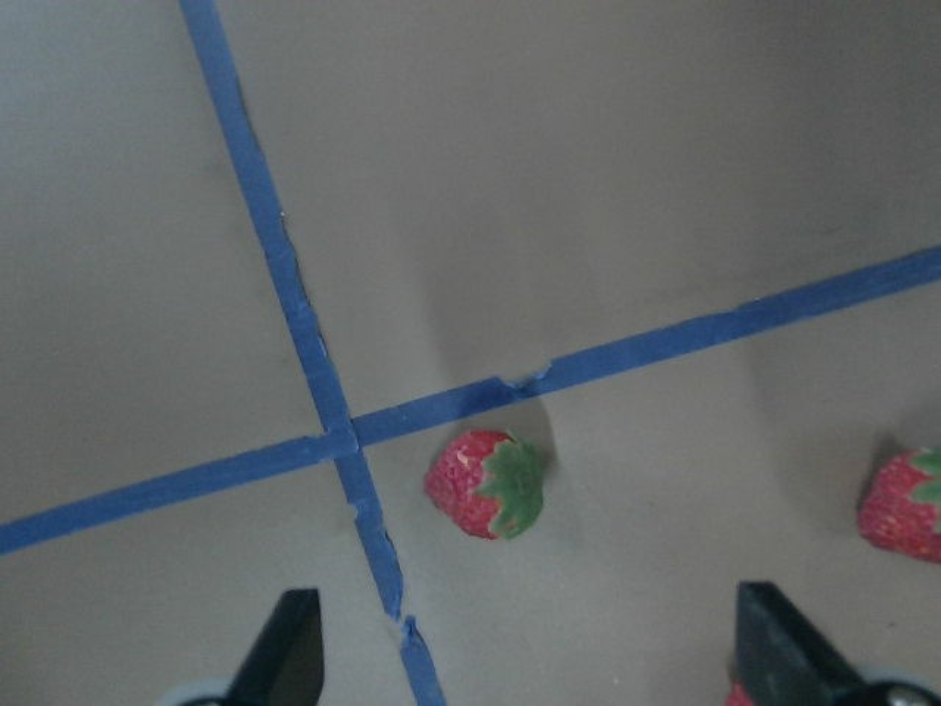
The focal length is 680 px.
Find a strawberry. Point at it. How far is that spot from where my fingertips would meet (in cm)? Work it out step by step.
Where the fingertips would meet: pixel (524, 601), depth ≈ 16.0 cm
Strawberry: pixel (485, 481), depth ≈ 18.8 cm
Ahead = object depth - fingertip depth = 18.8 - 16.0 = 2.8 cm
Right of the fingertips ≈ -0.8 cm
Down from the fingertips ≈ -2.3 cm
Total distance = √(ahead² + right² + down²) = √(2.8² + (-0.8)² + (-2.3)²) = 3.7 cm
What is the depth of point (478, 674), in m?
0.227
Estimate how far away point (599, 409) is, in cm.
21.3
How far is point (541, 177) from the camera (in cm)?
20.4
